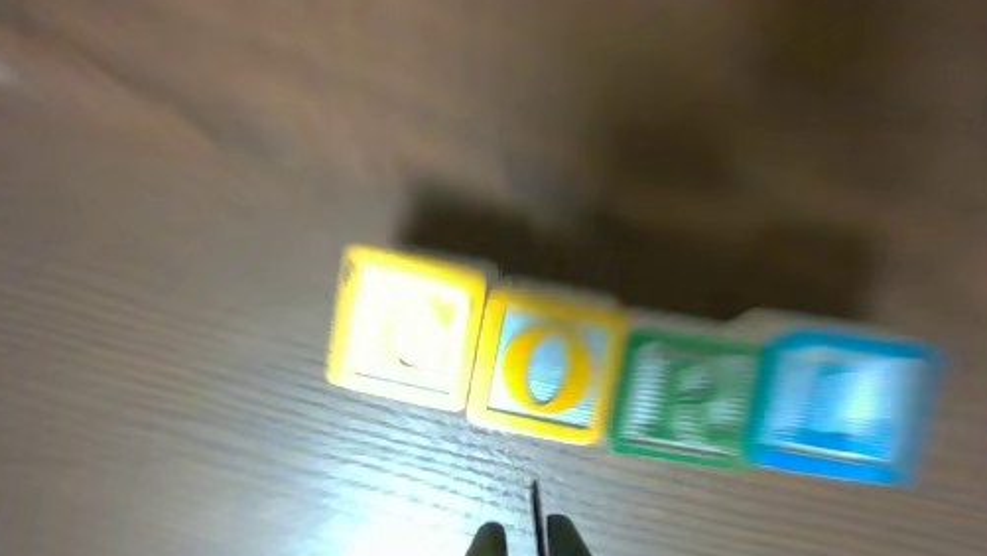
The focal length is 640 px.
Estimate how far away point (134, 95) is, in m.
0.161
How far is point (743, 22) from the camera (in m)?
0.148
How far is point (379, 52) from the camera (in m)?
0.155
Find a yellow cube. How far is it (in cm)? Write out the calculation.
Location: (408, 296)
Opposite edges: (334, 314), (476, 341)
Size in pixels = √((476 - 334)² + (341 - 314)²) = 145 px
True size ≈ 3.1 cm
Distance from the camera = focal length · true size / size in pixels = 640 · 3.1 / 145 = 13.7 cm
